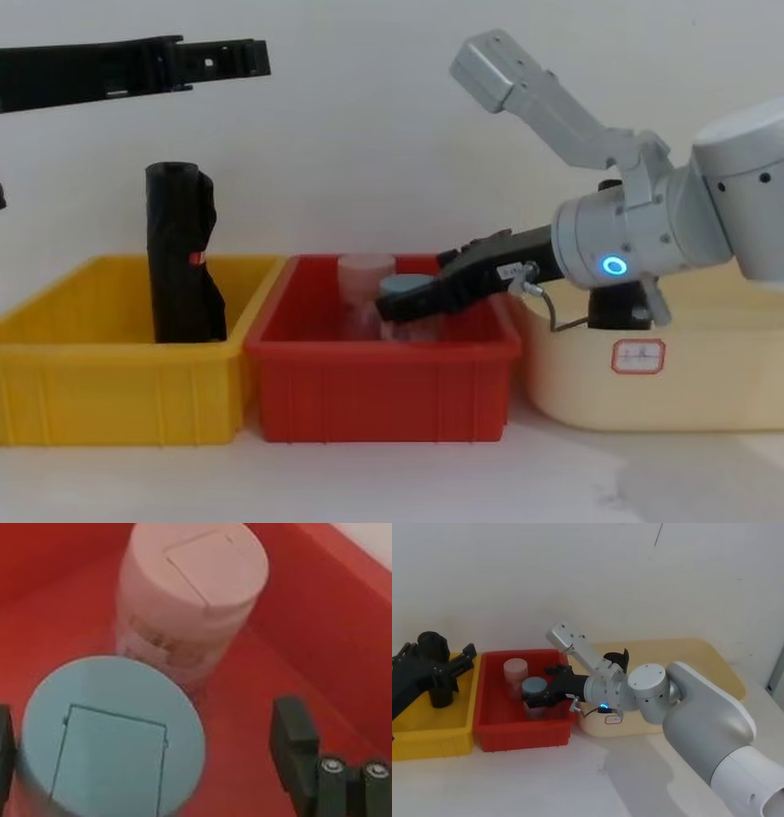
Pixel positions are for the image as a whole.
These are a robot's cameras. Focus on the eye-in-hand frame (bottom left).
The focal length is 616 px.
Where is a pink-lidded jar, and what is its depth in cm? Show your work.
Position in the image: (193, 588)
Edges: (125, 559), (245, 622)
Size in pixels = √((245 − 125)² + (622 − 559)²) = 136 px
Actual size ≈ 4.6 cm
Depth = focal length × actual size / size in pixels = 616 × 4.6 / 136 = 20.8 cm
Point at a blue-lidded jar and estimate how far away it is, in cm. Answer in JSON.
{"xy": [113, 750], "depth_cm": 14.6}
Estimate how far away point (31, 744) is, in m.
0.147
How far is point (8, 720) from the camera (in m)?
0.164
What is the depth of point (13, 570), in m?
0.258
